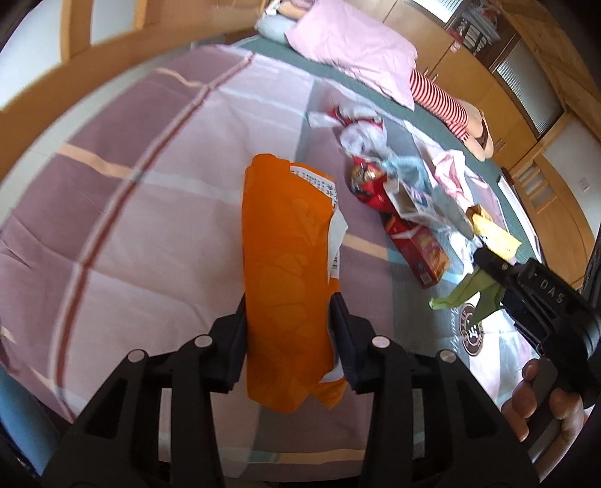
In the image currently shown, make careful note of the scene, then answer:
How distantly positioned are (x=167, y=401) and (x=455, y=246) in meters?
0.400

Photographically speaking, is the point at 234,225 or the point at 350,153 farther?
the point at 350,153

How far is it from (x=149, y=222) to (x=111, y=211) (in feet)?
0.129

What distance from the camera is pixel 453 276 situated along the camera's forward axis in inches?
10.54

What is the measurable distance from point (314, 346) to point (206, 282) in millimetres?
97

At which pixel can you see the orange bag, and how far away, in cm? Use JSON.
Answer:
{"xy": [287, 263], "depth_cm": 10.0}

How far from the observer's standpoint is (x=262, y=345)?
9.3 cm

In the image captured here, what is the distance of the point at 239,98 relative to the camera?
28.8 cm

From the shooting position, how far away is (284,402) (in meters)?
0.088

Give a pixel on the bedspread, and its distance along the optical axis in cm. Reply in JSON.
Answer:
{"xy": [113, 210], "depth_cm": 15.1}

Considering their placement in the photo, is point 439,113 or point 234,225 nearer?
point 234,225

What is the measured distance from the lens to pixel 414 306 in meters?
0.218

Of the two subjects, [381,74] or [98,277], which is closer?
[98,277]

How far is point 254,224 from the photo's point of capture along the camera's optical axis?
106 millimetres

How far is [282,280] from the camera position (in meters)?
0.099

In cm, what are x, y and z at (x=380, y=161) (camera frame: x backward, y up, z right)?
(-28.0, 10.6, 12.0)

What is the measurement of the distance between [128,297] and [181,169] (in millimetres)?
127

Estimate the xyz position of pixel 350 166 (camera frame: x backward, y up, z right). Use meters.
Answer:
(-0.290, 0.100, 0.079)

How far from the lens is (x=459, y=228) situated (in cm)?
20.8
